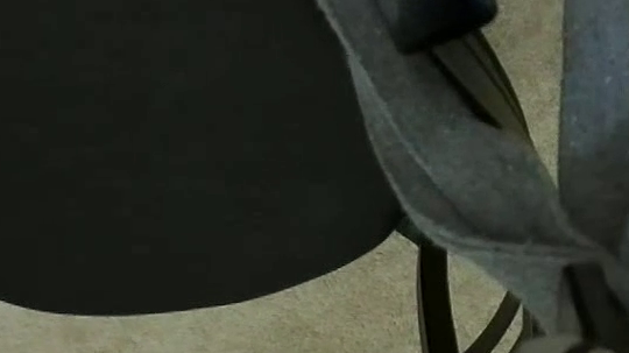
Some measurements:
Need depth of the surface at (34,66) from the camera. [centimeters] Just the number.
70.7
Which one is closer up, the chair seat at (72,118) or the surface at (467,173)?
surface at (467,173)
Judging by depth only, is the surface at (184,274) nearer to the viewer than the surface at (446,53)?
no
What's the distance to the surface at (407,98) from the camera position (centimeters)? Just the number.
18.4
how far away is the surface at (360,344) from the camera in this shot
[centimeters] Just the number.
145.0
